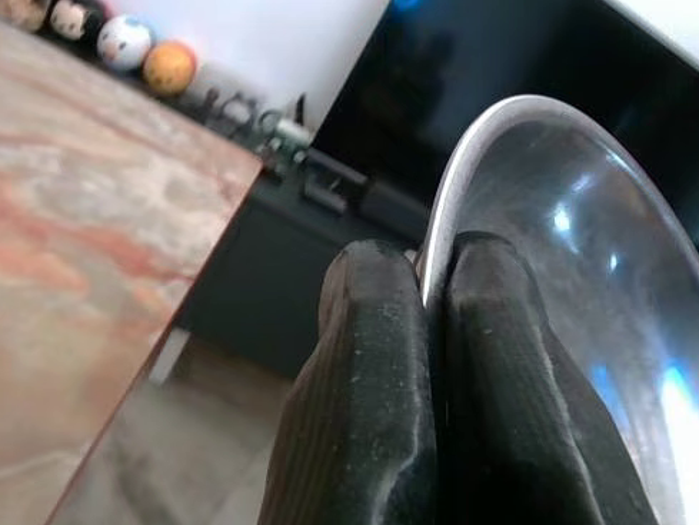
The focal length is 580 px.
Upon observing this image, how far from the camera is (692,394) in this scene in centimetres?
20.3

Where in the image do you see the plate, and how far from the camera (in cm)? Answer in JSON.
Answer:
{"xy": [593, 313], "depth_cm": 19.6}

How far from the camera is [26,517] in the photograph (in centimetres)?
23.3

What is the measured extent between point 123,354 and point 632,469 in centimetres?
31.6

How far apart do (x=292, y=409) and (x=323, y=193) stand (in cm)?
118.0

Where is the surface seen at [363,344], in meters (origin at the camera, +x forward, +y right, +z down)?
(0.066, 0.002, 0.009)

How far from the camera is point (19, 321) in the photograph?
0.316 meters

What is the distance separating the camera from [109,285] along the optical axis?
0.379 meters

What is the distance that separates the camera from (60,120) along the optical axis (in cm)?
54.4

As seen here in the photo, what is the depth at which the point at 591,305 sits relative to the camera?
19.5cm

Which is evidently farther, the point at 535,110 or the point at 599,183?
the point at 599,183

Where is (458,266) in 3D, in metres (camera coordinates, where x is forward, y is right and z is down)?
(0.090, 0.017, 0.001)

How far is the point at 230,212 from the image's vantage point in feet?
1.874

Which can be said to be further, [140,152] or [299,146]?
[299,146]

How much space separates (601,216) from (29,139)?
0.465 m

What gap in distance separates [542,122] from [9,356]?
10.76 inches

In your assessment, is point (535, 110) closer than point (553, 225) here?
Yes

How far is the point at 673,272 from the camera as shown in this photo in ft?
0.668
